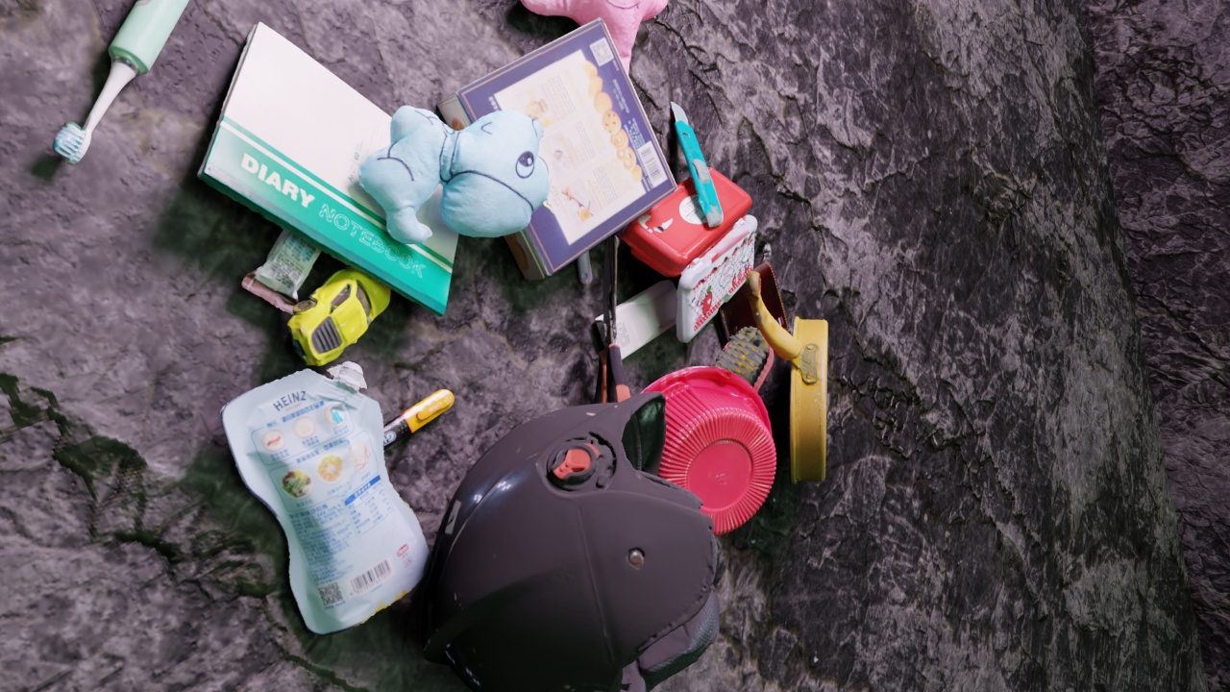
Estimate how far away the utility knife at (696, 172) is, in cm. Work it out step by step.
Opposite edges: (675, 102), (715, 226)
Actual size across the view: about 14.3 cm
Size in the image = sqrt((715 - 675)^2 + (226 - 102)^2) = 130 px
Focal length: about 880 px
Distance = focal length * actual size / size in the image = 880 * 14.3 / 130 = 96.8 cm
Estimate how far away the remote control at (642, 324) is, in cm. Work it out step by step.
Opposite edges: (616, 334), (677, 300)
Actual size across the view: about 7.3 cm
Size in the image = sqrt((677 - 616)^2 + (334 - 300)^2) = 70 px
Distance = focal length * actual size / size in the image = 880 * 7.3 / 70 = 91.8 cm
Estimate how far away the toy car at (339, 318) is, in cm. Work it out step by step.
Opposite edges: (303, 359), (388, 287)
Actual size across the view: about 8.4 cm
Size in the image = sqrt((388 - 303)^2 + (359 - 287)^2) = 111 px
Distance = focal length * actual size / size in the image = 880 * 8.4 / 111 = 66.6 cm
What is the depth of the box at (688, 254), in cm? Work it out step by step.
Opposite edges: (713, 168), (683, 342)
Actual size across the view: about 19.2 cm
Size in the image = sqrt((713 - 683)^2 + (342 - 168)^2) = 177 px
Distance = focal length * actual size / size in the image = 880 * 19.2 / 177 = 95.5 cm
